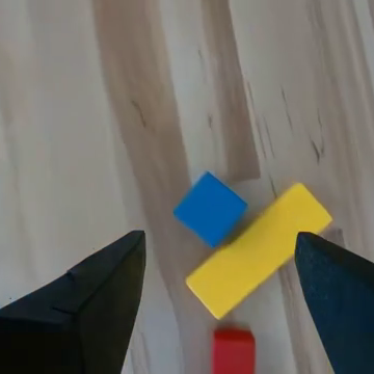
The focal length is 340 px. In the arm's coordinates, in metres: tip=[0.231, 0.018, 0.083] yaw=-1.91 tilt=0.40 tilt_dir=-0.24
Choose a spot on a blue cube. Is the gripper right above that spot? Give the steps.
Blue cube: at (210, 209)
Spot straight below the gripper: (221, 231)
Gap right in the image ~ -0.006 m
Gap up in the image ~ 0.012 m
Image right, in the arm's axes = (cos(yaw), sin(yaw)) = (cos(-1.91), sin(-1.91)) = (-0.333, -0.943)
Image up, in the arm's axes = (-sin(yaw), cos(yaw)) = (0.943, -0.333)
Move = gap right * image right + gap up * image up = -0.006 * (-0.333, -0.943) + 0.012 * (0.943, -0.333) = (0.013, 0.002) m
Target = tip + move = (0.231, 0.018) + (0.013, 0.002) = (0.244, 0.020) m
Distance to move = sqrt(0.013**2 + 0.002**2) = 0.013 m
Lined up (within 0.02 m)? 0.013 < 0.02, so yes
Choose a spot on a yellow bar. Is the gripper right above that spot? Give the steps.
Yellow bar: at (258, 249)
Spot straight below the gripper: (221, 231)
Gap right in the image ~ 0.021 m
Gap up in the image ~ -0.013 m
Image right, in the arm's axes = (cos(yaw), sin(yaw)) = (cos(-1.91), sin(-1.91)) = (-0.333, -0.943)
Image up, in the arm's axes = (-sin(yaw), cos(yaw)) = (0.943, -0.333)
Move = gap right * image right + gap up * image up = 0.021 * (-0.333, -0.943) + (-0.013) * (0.943, -0.333) = (-0.019, -0.015) m
Target = tip + move = (0.231, 0.018) + (-0.019, -0.015) = (0.212, 0.003) m
Distance to move = sqrt((-0.019)**2 + (-0.015)**2) = 0.024 m
Lined up (within 0.02 m)? 0.024 >= 0.02, so no
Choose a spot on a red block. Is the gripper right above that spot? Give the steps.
Red block: at (232, 348)
Spot straight below the gripper: (221, 231)
Gap right in the image ~ 0.006 m
Gap up in the image ~ -0.072 m
Image right, in the arm's axes = (cos(yaw), sin(yaw)) = (cos(-1.91), sin(-1.91)) = (-0.333, -0.943)
Image up, in the arm's axes = (-sin(yaw), cos(yaw)) = (0.943, -0.333)
Move = gap right * image right + gap up * image up = 0.006 * (-0.333, -0.943) + (-0.072) * (0.943, -0.333) = (-0.070, 0.018) m
Target = tip + move = (0.231, 0.018) + (-0.070, 0.018) = (0.161, 0.036) m
Distance to move = sqrt((-0.070)**2 + 0.018**2) = 0.072 m
Lined up (within 0.02 m)? 0.072 >= 0.02, so no
